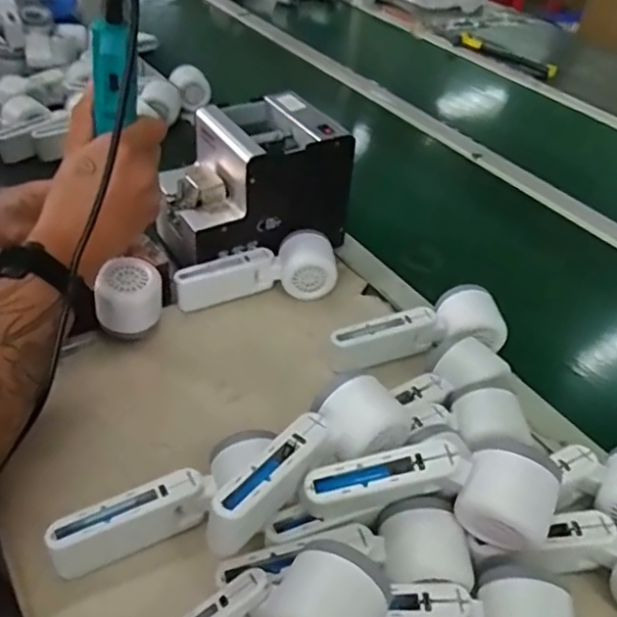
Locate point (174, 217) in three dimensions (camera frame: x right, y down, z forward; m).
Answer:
(-0.134, -0.091, 0.619)

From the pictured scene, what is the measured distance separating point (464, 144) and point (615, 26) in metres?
2.03

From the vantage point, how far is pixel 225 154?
604mm

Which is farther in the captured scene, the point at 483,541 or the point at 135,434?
the point at 135,434

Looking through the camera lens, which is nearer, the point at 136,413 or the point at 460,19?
the point at 136,413

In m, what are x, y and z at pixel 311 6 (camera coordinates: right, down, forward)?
(0.008, -0.696, 1.419)

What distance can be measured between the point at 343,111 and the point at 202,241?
3.624 feet

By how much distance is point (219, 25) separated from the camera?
1332 mm

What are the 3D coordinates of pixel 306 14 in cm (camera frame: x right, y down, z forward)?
(-0.6, -67.8, 141.8)

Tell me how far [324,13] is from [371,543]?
1334 millimetres

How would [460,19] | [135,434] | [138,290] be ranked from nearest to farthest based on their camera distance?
1. [135,434]
2. [138,290]
3. [460,19]

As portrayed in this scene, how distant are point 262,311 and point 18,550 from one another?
1.012 feet

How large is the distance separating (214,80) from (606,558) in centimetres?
123.8

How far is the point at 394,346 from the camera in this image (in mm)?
574

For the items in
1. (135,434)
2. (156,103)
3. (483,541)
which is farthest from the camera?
(156,103)

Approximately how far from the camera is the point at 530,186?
84.9cm

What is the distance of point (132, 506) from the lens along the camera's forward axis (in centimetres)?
40.9

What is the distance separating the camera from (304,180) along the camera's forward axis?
66.9 cm

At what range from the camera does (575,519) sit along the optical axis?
1.406ft

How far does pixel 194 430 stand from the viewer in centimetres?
50.6

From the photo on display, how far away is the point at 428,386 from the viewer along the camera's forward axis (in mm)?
511

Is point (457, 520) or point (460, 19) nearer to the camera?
point (457, 520)

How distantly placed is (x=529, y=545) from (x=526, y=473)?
0.148 feet
